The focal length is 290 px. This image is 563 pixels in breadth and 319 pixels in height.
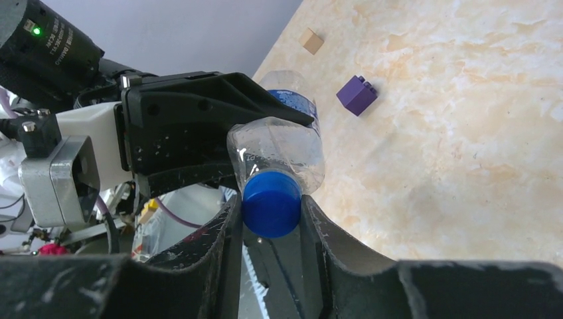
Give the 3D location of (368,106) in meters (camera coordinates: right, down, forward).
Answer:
(0.122, -0.078, 0.403)

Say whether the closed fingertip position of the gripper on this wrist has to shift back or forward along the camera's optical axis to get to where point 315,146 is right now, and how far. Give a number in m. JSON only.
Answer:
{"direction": "forward", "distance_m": 0.048}

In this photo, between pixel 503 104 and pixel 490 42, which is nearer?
pixel 503 104

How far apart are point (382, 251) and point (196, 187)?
52.3cm

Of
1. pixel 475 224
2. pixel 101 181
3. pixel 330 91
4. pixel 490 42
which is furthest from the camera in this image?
pixel 330 91

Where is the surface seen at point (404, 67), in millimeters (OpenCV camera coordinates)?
(163, -124, 378)

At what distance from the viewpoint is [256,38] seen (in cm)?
70.8

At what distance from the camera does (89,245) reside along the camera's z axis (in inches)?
69.45

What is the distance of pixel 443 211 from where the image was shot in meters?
0.29

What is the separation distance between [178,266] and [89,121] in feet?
0.48

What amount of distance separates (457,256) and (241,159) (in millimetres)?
231

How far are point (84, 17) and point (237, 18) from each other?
12.13 inches

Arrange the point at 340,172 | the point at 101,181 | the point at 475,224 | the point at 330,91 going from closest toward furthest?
the point at 101,181
the point at 475,224
the point at 340,172
the point at 330,91

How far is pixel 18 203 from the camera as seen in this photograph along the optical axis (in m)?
0.65

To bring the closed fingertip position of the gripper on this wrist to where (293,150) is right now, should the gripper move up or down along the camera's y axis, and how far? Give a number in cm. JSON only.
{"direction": "up", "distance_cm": 2.7}

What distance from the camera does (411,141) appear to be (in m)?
0.34

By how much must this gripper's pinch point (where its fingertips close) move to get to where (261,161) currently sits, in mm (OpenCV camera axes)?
(-7, -20, 9)

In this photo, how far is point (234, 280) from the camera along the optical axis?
0.09 meters

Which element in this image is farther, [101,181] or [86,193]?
[101,181]

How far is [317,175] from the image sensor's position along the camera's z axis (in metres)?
0.19

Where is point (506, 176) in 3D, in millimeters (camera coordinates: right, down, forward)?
(204, 14, 258)

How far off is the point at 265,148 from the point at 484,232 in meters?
0.23

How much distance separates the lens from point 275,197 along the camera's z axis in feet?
0.43

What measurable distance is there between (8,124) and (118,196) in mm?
1310

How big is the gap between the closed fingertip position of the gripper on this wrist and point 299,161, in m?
0.03

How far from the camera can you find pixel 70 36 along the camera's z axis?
20.1cm
